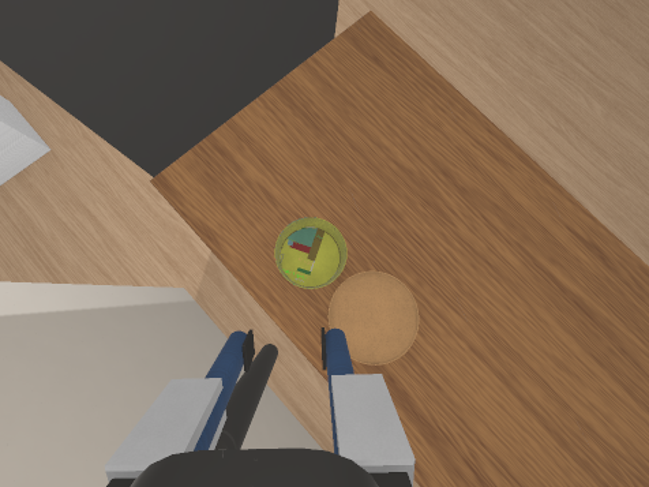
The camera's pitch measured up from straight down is 12 degrees.
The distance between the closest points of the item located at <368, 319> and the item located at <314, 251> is 21 millimeters.
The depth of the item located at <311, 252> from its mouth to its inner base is 64 millimeters.
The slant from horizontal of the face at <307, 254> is 0 degrees.
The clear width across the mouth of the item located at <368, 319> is 191 millimeters.
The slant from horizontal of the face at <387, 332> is 0 degrees.
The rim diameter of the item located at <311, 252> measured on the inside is 142 millimeters.
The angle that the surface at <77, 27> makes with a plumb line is 0 degrees.
